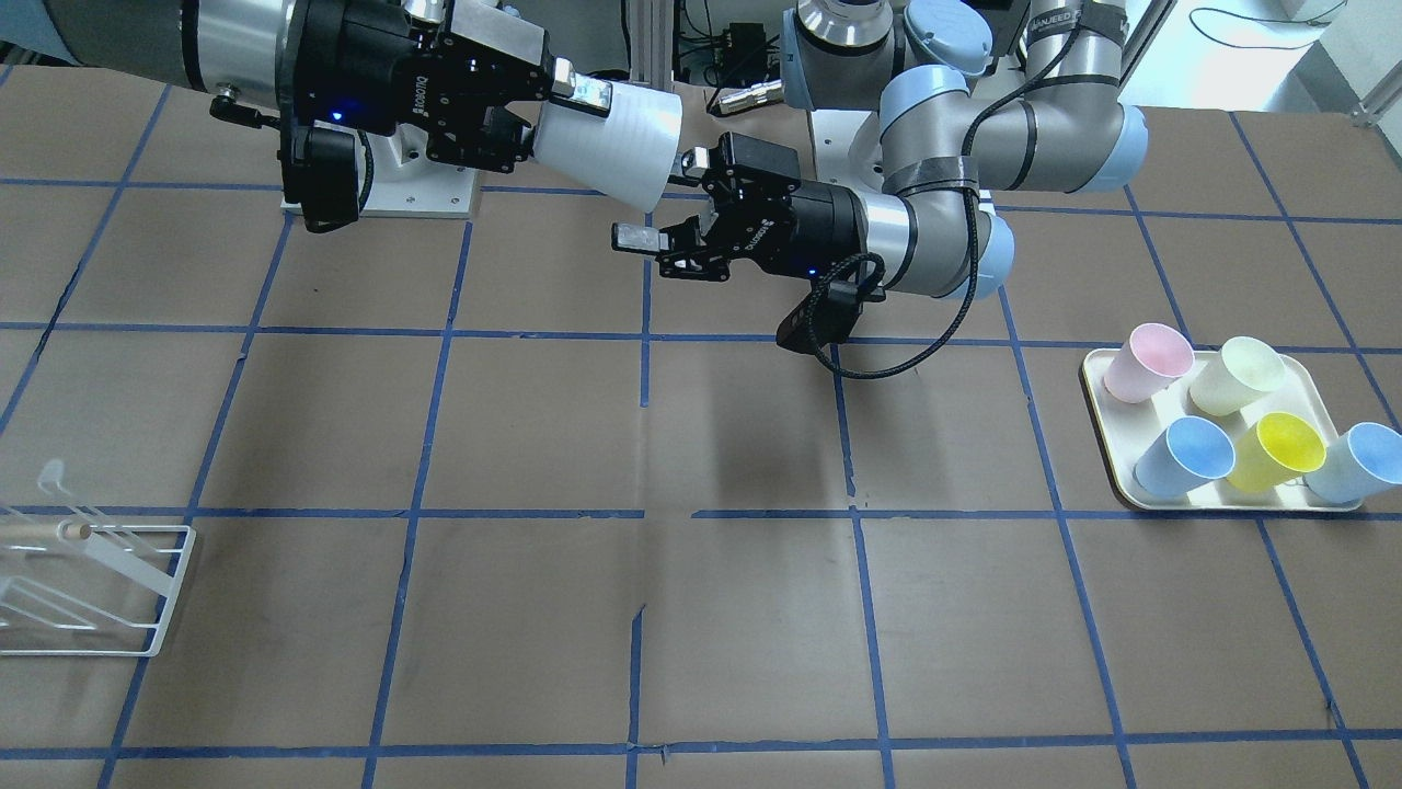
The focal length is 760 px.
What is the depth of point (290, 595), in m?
0.792
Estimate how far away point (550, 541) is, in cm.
83.1
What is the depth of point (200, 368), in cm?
91.0
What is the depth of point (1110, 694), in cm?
77.6
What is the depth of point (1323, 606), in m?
0.833
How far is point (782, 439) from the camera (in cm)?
90.5
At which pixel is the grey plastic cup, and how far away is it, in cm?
(629, 157), 49.2 cm
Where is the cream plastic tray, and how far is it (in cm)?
(1257, 456), 84.9 cm
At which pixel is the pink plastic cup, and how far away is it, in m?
(1153, 356), 0.938 m
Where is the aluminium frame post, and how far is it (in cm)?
(651, 21), 109.0 cm
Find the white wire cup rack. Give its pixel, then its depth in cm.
(157, 556), 79.7 cm
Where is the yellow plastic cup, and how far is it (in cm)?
(1278, 448), 88.2 cm
